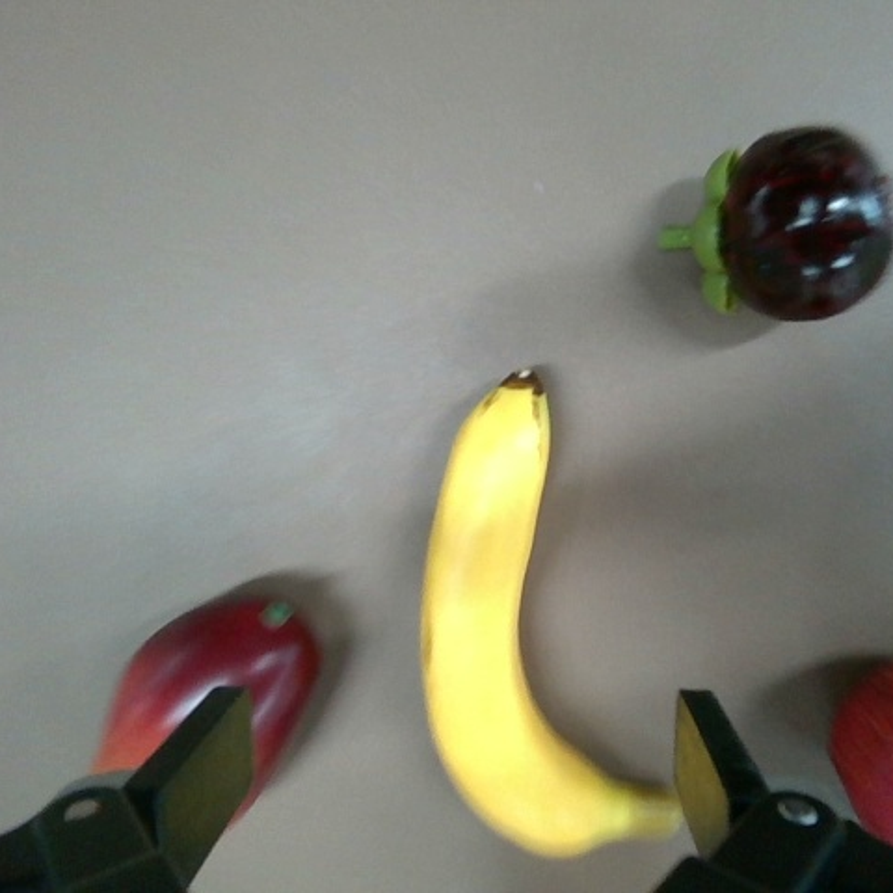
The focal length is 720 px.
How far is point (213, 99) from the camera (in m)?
0.270
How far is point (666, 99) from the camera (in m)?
0.262
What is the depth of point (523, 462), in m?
0.251
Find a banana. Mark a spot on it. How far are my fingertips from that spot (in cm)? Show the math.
Where the fingertips would meet: pixel (463, 727), depth: about 16.4 cm
Banana: pixel (521, 776), depth: about 26.2 cm
Ahead = object depth - fingertip depth = 26.2 - 16.4 = 9.8 cm
Right of the fingertips: about 1.5 cm
Down from the fingertips: about 5.5 cm
Distance = sqrt(ahead^2 + right^2 + down^2) = sqrt(9.8^2 + 1.5^2 + 5.5^2) = 11.3 cm
